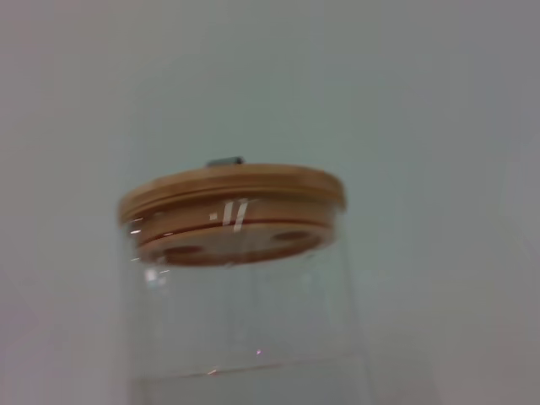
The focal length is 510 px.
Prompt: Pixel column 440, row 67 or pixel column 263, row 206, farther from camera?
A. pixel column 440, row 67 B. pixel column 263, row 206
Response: A

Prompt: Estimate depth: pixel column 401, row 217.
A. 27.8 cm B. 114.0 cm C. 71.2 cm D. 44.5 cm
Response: D

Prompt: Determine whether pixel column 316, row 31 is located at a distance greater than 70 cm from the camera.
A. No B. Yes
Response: A

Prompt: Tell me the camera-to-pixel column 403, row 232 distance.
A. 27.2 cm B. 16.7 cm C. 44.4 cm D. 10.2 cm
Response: C

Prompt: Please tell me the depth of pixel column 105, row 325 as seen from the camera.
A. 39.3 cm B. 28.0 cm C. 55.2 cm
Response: C

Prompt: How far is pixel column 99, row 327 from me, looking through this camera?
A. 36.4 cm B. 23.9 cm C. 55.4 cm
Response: C

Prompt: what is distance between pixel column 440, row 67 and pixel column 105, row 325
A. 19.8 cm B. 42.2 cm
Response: B

